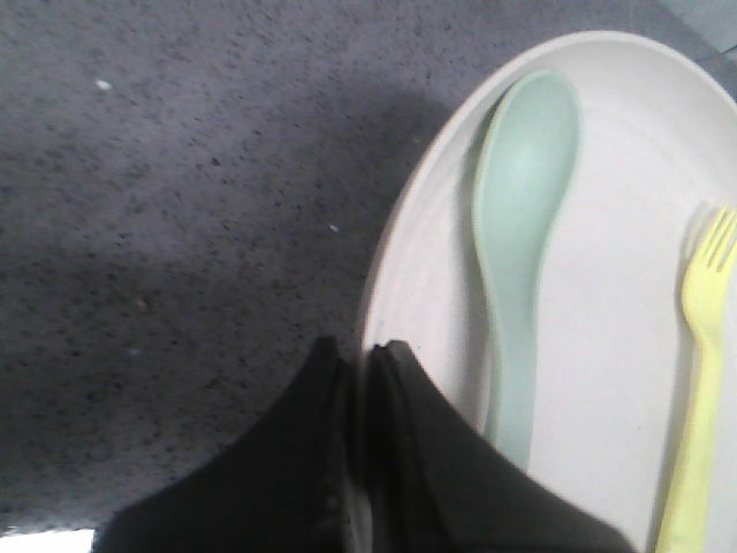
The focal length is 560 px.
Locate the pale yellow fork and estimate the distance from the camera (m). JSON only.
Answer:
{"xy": [700, 381], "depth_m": 0.219}

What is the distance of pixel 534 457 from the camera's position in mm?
182

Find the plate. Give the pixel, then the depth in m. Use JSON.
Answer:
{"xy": [599, 289], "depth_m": 0.201}

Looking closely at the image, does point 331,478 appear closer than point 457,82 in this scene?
Yes

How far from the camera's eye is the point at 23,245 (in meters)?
0.189

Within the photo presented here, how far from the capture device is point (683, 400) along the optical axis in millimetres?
220

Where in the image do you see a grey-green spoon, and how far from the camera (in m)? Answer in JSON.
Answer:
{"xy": [521, 254], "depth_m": 0.179}

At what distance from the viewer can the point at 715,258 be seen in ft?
0.744

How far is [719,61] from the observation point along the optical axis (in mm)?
564

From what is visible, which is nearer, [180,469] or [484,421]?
[484,421]

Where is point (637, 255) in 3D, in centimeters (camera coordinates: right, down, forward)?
(10.0, 0.2, 21.2)

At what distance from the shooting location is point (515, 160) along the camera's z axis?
17.5 cm

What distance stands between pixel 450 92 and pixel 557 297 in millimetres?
178

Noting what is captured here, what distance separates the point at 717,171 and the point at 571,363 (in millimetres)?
101

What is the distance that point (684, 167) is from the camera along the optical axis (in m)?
0.219

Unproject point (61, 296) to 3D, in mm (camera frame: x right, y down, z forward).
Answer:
(-104, 15, 193)

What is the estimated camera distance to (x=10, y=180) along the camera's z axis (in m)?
0.189

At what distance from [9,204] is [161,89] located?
72mm

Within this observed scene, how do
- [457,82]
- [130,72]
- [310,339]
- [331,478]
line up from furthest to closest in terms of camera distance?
[457,82]
[310,339]
[130,72]
[331,478]

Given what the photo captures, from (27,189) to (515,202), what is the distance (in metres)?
0.162
